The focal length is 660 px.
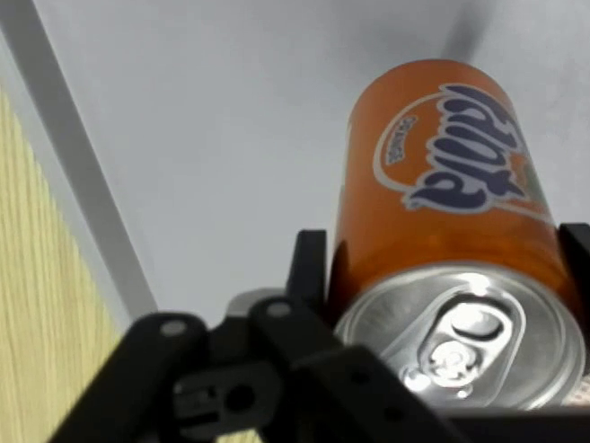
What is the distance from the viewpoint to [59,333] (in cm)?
41.6

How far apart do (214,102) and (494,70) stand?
11.9 centimetres

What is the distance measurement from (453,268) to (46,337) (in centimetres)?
35.4

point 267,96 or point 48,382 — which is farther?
point 48,382

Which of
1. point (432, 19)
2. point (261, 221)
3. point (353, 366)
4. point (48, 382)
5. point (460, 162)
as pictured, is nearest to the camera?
point (353, 366)

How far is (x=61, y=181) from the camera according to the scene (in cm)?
31.2

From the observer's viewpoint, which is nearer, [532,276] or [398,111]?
[532,276]

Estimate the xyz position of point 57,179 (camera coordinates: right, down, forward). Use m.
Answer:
(-0.111, -0.020, 0.311)

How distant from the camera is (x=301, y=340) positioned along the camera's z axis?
110 millimetres

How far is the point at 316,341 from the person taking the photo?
0.357ft

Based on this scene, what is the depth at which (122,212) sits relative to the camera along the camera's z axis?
336mm

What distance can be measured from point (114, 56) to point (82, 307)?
173 mm

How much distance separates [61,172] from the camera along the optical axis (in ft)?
1.012

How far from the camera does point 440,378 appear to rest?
14.0 cm

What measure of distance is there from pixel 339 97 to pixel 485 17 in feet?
0.219

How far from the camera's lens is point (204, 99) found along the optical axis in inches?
11.29

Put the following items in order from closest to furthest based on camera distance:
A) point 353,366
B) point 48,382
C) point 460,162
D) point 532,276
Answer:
point 353,366
point 532,276
point 460,162
point 48,382

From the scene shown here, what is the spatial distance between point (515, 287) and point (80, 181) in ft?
0.787

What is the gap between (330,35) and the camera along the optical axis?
0.843 ft

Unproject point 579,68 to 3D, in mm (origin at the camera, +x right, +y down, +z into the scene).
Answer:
(109, -59, 245)

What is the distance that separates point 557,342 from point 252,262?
0.222 meters

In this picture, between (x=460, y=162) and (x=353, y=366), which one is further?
(x=460, y=162)

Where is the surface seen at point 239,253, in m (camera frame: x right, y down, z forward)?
(-0.028, 0.016, 0.339)
